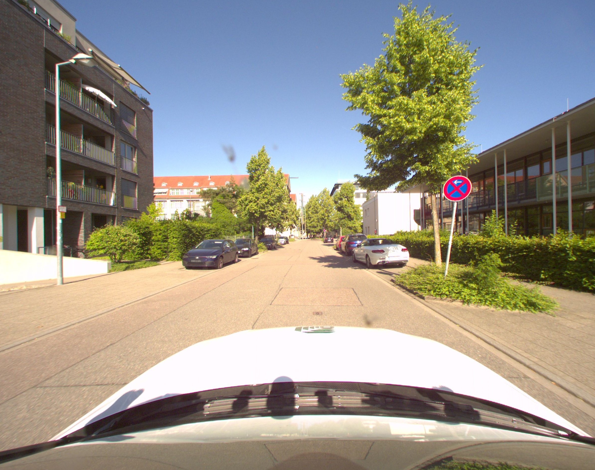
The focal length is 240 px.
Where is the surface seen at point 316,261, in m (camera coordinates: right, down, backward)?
(1.19, 1.60, -14.70)

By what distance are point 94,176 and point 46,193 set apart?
5254mm

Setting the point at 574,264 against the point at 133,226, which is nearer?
the point at 574,264

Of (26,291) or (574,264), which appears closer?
(574,264)

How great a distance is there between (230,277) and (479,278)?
8079 millimetres

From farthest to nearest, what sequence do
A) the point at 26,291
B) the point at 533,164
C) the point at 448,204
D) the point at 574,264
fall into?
the point at 448,204, the point at 533,164, the point at 26,291, the point at 574,264

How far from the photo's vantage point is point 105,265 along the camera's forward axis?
1145 centimetres

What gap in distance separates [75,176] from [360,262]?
1891cm

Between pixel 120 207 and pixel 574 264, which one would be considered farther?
pixel 120 207

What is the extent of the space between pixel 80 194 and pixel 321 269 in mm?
16030

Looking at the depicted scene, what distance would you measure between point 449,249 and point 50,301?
13872 mm

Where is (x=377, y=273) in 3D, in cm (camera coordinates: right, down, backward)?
(328, 154, -956)

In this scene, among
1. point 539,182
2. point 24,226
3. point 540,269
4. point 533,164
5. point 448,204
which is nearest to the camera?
point 540,269

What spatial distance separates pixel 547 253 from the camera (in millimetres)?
6214

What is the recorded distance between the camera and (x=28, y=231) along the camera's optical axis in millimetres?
16297

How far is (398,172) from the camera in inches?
307

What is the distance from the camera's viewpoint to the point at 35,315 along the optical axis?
17.3 feet

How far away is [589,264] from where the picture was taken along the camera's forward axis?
17.0 ft

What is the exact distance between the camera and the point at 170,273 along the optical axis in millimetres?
10847

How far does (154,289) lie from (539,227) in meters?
23.0

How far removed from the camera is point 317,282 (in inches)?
319

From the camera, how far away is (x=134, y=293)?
7.16 m

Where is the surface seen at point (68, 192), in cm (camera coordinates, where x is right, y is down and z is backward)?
(-1374, -254, -1534)
